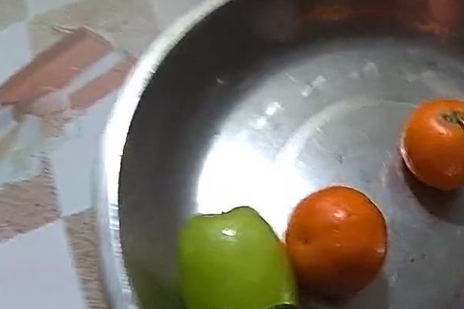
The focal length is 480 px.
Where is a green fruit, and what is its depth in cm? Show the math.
Position in the image: (234, 265)
Edge pixels: (180, 281), (286, 255)
Apparent size = sqrt((286 - 180)^2 + (281 - 255)^2) = 109 px
Real size ≈ 3.4 cm
Distance = focal length * real size / apparent size = 480 * 3.4 / 109 = 15.0 cm
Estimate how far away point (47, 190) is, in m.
0.180
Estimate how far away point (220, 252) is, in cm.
14.3
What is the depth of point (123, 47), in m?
0.212
